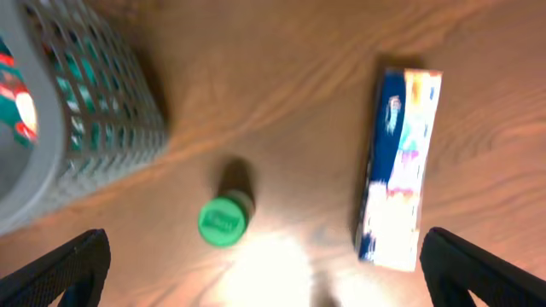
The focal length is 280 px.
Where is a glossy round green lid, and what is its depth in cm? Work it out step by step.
Location: (223, 216)
Endpoints: (204, 239), (239, 205)
Apparent size = √((239 − 204)² + (239 − 205)²) = 49 px
True size ≈ 6.7 cm
Distance = focal length × true size / apparent size = 280 × 6.7 / 49 = 38.3 cm
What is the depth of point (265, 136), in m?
0.443
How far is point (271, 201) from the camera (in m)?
0.445
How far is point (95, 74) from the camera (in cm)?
27.9
